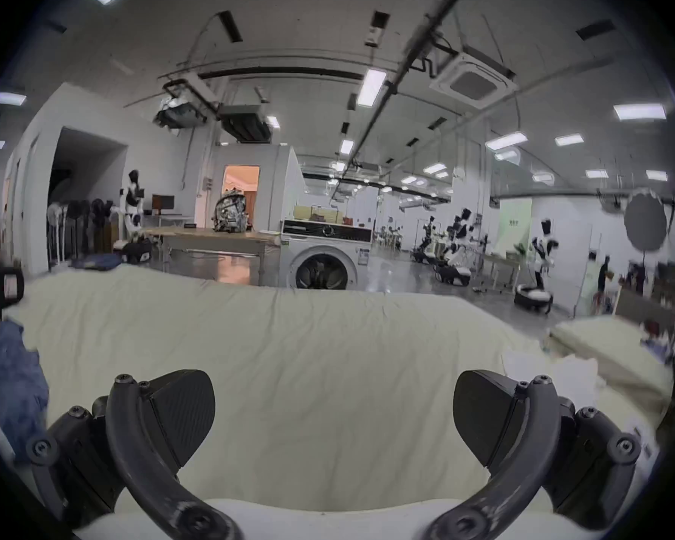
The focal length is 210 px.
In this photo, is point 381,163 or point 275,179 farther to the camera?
point 381,163

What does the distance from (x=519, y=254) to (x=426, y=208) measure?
4200 millimetres

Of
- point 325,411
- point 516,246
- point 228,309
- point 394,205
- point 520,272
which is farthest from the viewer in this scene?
point 394,205

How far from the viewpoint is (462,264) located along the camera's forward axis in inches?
161.96

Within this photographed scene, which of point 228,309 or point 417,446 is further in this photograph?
point 228,309

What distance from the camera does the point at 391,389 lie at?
341mm

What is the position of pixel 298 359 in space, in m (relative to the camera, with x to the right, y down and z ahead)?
(-0.079, 0.181, 0.404)

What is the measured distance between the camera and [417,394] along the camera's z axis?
326 millimetres

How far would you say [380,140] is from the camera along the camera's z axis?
768.7cm

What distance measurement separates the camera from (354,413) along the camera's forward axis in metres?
0.285

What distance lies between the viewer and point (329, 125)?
23.117 feet

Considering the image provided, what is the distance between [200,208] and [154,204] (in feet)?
5.069

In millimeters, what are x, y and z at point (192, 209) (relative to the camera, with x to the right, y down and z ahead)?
(-4010, -1669, 4907)

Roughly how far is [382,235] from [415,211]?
4.930 ft

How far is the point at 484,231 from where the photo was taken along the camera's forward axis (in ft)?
18.584

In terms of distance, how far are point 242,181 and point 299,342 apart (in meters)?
6.957

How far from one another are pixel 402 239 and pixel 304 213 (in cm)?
359.7

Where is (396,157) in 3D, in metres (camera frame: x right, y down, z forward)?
(2.476, -4.670, 8.000)

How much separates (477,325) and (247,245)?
48.33 inches

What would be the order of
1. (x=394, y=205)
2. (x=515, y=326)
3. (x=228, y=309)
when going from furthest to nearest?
(x=394, y=205) → (x=515, y=326) → (x=228, y=309)

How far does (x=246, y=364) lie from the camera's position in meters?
0.362

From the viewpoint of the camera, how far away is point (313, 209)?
7.370 m

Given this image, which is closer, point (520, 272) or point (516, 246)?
point (516, 246)
